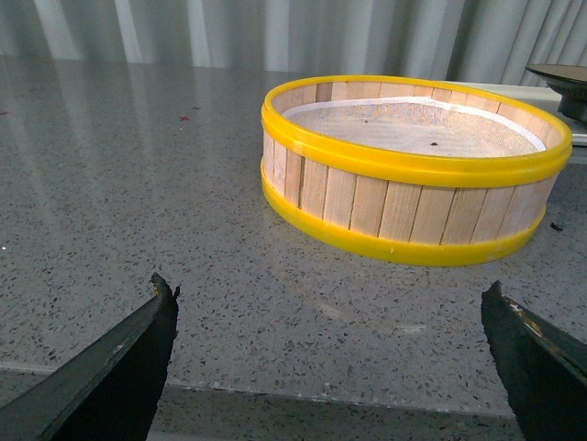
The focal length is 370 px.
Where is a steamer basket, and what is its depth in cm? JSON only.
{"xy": [435, 209], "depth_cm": 19.8}
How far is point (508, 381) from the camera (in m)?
0.089
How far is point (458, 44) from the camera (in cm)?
71.0
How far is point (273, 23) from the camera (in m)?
0.692
